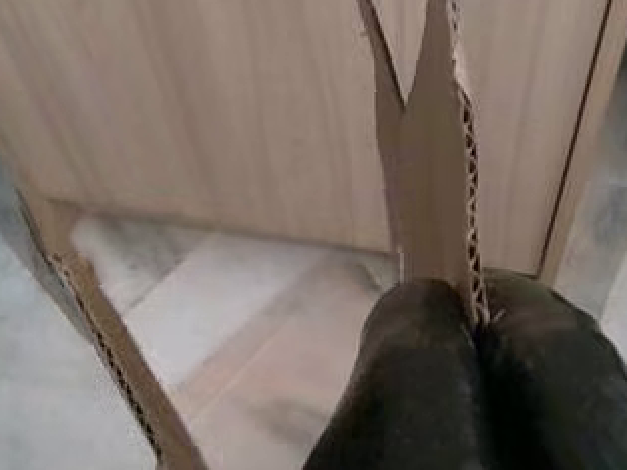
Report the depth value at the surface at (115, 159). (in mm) 821 mm
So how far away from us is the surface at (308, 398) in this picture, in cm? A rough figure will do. 84 cm
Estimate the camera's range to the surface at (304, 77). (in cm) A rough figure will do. 65 cm
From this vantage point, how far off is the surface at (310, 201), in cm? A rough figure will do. 80 cm
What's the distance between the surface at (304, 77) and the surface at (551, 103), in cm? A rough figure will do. 19 cm
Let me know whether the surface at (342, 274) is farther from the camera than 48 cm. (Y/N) Y
